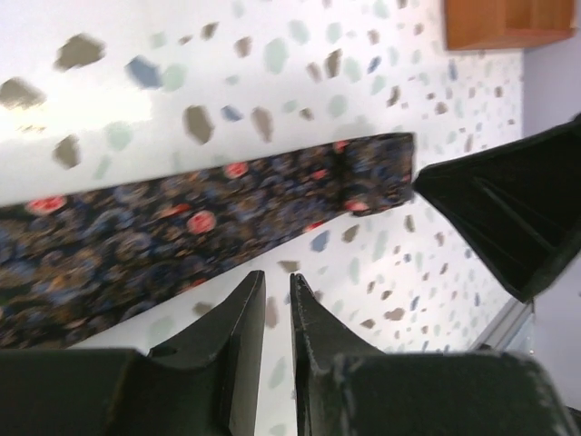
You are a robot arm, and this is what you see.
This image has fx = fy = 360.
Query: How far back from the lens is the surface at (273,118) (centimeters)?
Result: 20.9 cm.
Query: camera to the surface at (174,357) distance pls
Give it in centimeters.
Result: 6.6 cm.
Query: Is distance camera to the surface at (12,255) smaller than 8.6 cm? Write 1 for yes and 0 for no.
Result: 0
